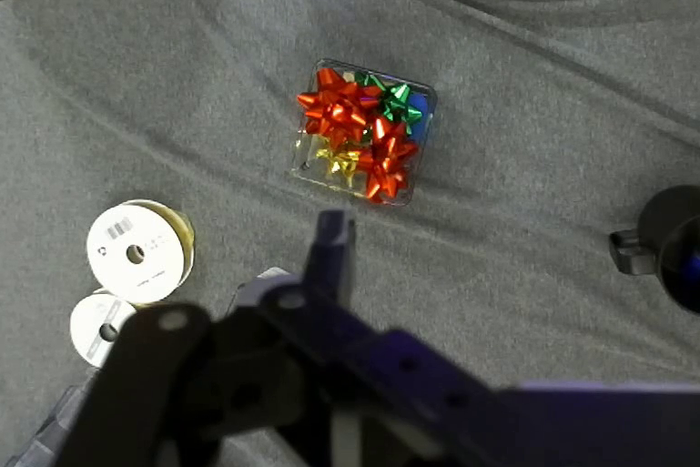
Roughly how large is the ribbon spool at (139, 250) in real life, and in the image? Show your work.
Actual size ≈ 11.3 cm
Opposite edges: (91, 226), (189, 275)
Size in pixels = √((189 - 91)² + (275 - 226)²) = 110 px
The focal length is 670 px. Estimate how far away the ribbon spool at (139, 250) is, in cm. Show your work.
Depth = focal length · actual size / size in pixels = 670 · 11.3 / 110 = 68.8 cm
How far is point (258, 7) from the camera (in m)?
0.63
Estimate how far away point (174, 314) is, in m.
0.11
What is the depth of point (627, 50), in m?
0.58
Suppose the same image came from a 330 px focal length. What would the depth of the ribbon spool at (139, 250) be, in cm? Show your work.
Depth = focal length · actual size / size in pixels = 330 · 11.3 / 110 = 33.9 cm
